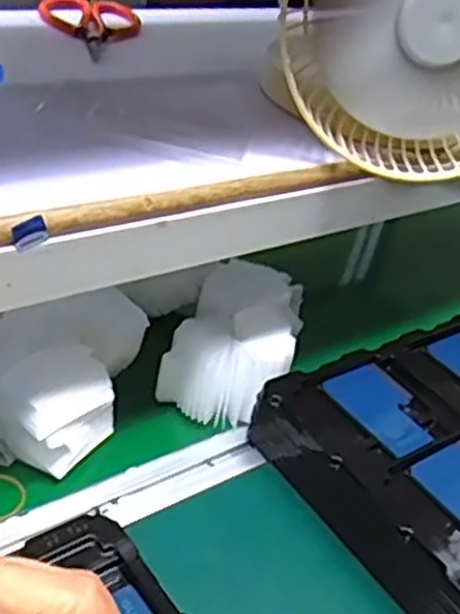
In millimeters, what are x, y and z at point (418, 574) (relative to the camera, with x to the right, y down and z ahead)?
(122, 173, 496)

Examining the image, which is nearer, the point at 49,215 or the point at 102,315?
the point at 49,215

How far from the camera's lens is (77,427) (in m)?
0.545

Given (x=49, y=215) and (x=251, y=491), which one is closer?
(x=49, y=215)

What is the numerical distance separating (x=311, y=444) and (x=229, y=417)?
8.3cm

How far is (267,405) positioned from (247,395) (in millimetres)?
21

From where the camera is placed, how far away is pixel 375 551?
527 millimetres

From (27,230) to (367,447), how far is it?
0.302 meters

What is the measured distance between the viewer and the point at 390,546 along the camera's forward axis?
514 millimetres

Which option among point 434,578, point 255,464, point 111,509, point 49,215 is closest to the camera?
point 49,215

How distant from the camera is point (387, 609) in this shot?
1.692 feet

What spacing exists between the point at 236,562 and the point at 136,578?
8.1 centimetres

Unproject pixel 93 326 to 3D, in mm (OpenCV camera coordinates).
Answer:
(-106, 15, 608)

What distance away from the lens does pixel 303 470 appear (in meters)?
0.572

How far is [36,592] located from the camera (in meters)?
0.332

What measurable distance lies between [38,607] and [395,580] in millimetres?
275

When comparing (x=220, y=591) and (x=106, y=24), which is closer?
(x=220, y=591)

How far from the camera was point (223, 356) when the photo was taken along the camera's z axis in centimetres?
60.9

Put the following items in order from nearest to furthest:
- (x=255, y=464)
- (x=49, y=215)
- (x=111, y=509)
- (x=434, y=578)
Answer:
(x=49, y=215) → (x=434, y=578) → (x=111, y=509) → (x=255, y=464)

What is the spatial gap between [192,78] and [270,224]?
0.149 meters

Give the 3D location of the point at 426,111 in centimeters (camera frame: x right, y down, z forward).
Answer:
(13.7, -13.6, 55.2)

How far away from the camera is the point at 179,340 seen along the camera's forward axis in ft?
2.121

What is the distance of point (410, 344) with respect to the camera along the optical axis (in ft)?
2.248
